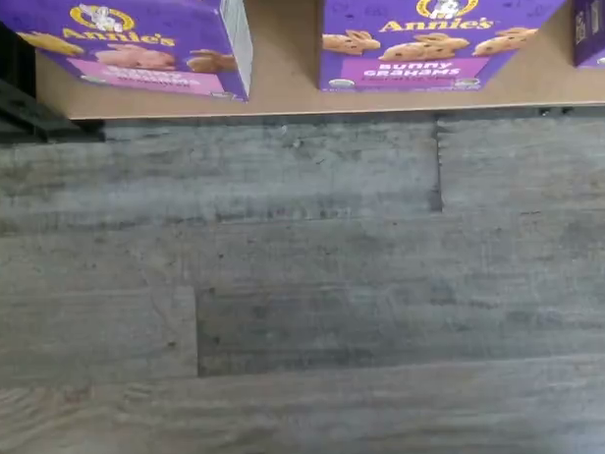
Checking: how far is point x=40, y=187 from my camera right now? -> Around 574 mm.
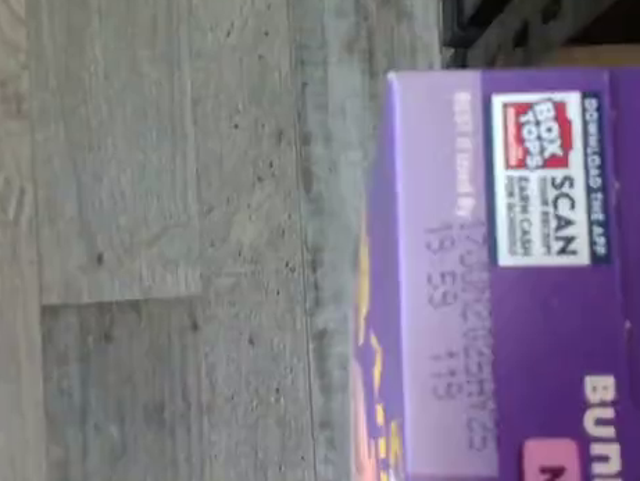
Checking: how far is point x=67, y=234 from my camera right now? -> Around 453 mm.
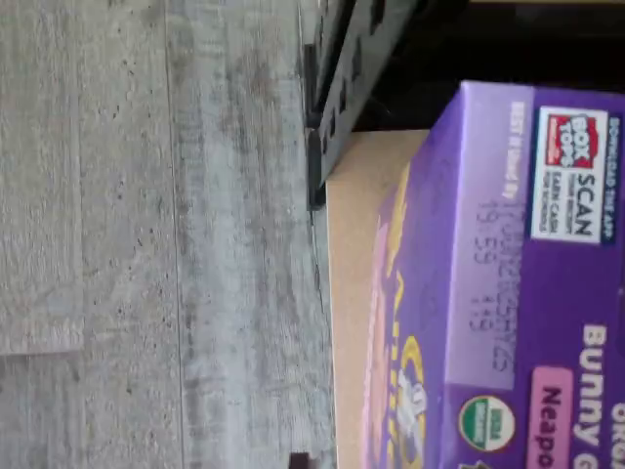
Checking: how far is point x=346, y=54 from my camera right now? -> Around 207 mm.
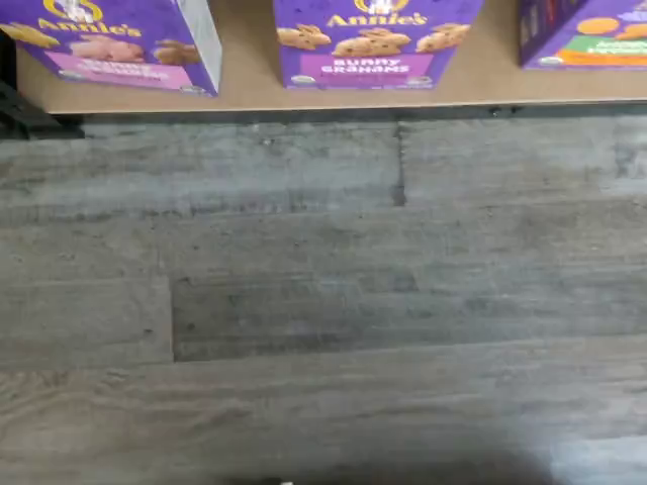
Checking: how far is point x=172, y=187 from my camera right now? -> Around 617 mm.
